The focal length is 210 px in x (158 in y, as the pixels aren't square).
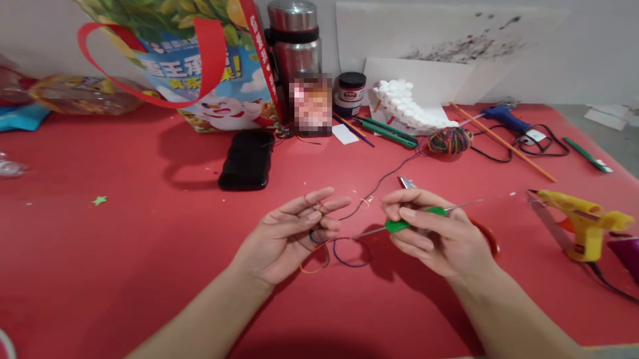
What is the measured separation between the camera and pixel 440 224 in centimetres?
19.0

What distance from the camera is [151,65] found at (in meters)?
0.264

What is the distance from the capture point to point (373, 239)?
0.316 m

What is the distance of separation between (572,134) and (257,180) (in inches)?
27.64

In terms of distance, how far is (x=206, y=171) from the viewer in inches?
15.50

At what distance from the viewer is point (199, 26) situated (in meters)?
0.197

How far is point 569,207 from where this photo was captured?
28.5cm

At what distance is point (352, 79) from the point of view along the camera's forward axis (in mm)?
393

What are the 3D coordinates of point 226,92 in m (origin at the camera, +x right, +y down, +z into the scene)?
(-0.139, -0.174, 0.321)

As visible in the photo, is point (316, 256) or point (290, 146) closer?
point (316, 256)

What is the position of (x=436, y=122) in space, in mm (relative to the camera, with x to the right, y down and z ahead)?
(244, -157, 411)

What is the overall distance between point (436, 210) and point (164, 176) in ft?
1.400

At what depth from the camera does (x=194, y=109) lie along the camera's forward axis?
1.178 feet

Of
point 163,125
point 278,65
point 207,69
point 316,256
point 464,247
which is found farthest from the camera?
point 163,125

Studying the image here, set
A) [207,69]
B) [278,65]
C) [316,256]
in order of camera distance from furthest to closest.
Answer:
[278,65], [316,256], [207,69]

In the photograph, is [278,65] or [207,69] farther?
[278,65]

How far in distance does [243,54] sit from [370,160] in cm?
29.0

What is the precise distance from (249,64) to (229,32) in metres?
0.049

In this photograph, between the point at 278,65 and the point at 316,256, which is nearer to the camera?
the point at 316,256

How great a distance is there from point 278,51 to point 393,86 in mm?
225

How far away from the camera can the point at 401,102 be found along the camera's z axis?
0.394 meters

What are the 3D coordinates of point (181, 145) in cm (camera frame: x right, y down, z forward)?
(-27.2, -9.2, 43.6)

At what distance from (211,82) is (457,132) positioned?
38.7 cm
